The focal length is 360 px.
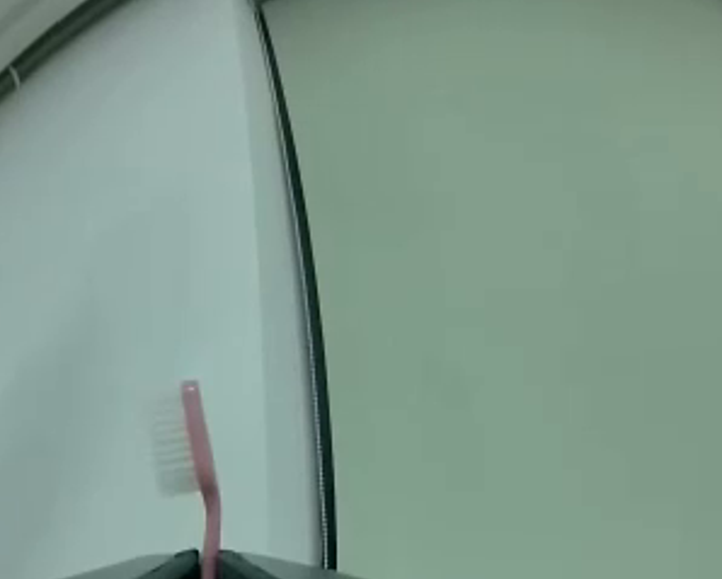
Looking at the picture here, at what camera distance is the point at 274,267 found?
0.439 meters

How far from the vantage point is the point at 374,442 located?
1.398 feet

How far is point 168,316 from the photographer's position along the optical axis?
1.229 feet

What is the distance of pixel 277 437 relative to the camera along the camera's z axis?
1.048 feet

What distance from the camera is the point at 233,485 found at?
0.919 ft

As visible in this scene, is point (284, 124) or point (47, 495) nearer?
point (47, 495)

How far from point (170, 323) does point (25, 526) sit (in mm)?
345

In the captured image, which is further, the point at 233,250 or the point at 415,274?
the point at 415,274

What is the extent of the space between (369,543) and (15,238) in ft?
2.712

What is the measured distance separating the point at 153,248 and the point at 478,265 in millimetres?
426

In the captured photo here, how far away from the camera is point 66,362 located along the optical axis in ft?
1.211

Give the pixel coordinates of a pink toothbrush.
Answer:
(211, 560)

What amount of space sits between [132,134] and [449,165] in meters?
0.531

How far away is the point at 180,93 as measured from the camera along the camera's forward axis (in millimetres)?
589

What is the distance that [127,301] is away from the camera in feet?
1.300

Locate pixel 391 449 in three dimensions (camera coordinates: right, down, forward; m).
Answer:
(0.044, 0.183, 0.420)

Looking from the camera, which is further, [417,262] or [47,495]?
[417,262]

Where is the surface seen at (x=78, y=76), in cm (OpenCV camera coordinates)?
(-71.3, -66.6, 80.6)
